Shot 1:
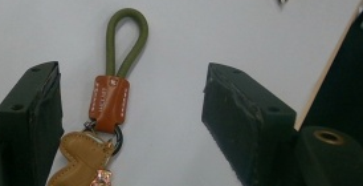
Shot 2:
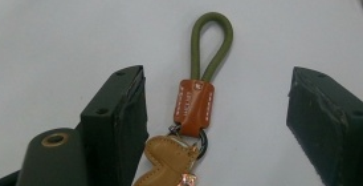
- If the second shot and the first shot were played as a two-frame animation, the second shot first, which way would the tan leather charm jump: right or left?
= left
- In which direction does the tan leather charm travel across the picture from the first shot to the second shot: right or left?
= right
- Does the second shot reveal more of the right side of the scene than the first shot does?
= no
